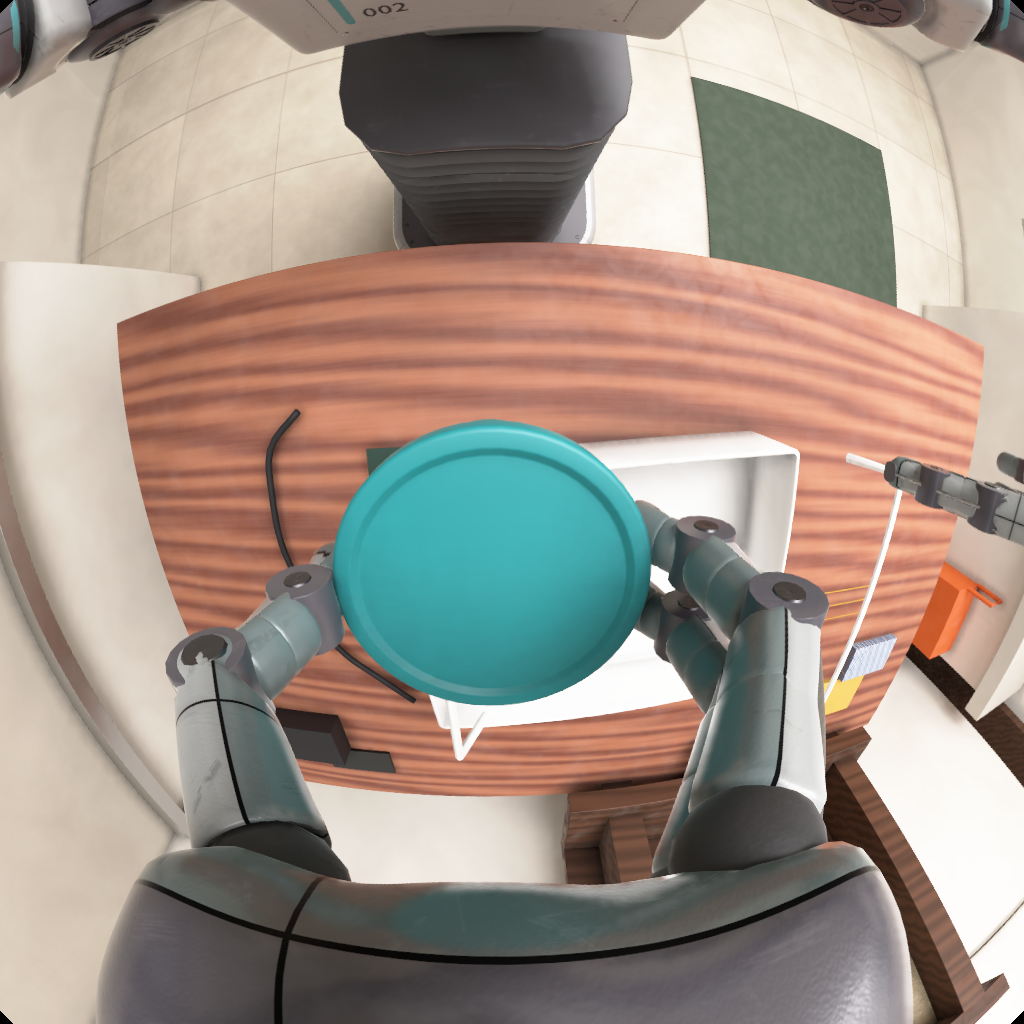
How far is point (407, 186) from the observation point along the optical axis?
17.69 inches

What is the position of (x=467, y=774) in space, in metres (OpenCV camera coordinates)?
(-0.090, 0.533, 0.761)

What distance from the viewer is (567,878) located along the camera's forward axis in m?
0.685

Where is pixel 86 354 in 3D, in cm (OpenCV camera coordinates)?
(-103.2, -38.2, 62.7)

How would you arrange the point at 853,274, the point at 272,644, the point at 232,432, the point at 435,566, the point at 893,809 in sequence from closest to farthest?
the point at 272,644 → the point at 435,566 → the point at 232,432 → the point at 893,809 → the point at 853,274

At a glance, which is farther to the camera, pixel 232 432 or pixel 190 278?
pixel 190 278

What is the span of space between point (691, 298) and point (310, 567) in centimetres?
53.0

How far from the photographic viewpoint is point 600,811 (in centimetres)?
69.0

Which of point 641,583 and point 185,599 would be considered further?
point 185,599

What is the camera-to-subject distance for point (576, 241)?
2.765 feet

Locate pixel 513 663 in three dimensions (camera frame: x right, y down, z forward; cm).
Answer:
(0.0, 4.4, 11.9)

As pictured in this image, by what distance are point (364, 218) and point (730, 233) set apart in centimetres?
111.2

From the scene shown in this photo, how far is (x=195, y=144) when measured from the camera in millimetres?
824

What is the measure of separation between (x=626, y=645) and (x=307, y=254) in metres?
1.331

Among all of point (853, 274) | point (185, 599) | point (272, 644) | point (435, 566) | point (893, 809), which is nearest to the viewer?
point (272, 644)

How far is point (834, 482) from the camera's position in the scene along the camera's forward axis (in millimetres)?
550

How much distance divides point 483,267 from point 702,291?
27.3 cm

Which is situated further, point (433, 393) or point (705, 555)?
point (433, 393)

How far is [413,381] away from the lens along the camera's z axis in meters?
0.495

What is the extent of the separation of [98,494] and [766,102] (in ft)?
7.728

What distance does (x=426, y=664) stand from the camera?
0.118 m

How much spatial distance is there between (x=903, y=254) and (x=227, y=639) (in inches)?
84.45

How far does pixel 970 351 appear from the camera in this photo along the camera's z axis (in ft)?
1.490
